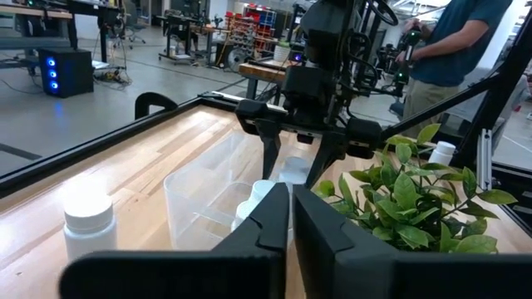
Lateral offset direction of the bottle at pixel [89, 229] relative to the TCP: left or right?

left

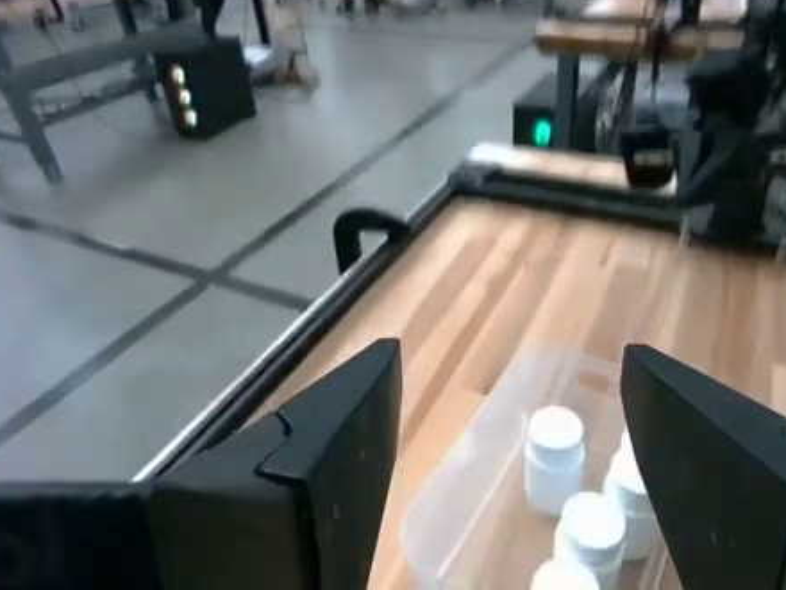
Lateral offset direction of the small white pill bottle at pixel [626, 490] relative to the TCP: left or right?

right

